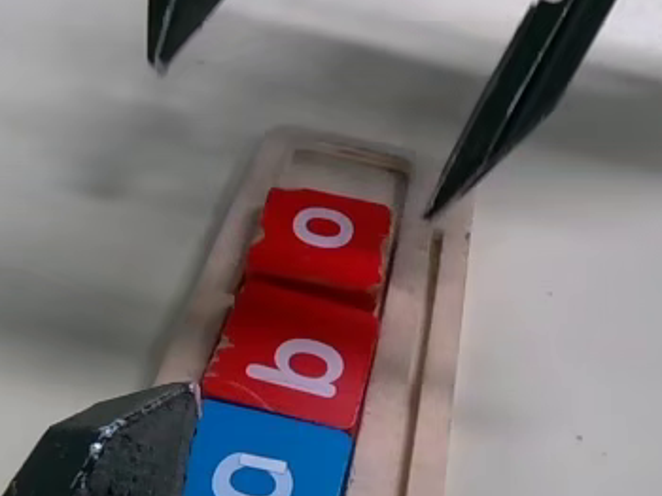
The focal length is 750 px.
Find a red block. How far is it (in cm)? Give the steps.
Pixel: (324, 241)
Endpoints: (261, 224), (388, 261)
Size in pixels = √((388 − 261)² + (261 − 224)²) = 132 px
True size ≈ 3.0 cm
Depth = focal length × true size / size in pixels = 750 × 3.0 / 132 = 17.0 cm
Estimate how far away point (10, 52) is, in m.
0.225
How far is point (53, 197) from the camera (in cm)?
18.7
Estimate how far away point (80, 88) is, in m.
0.218
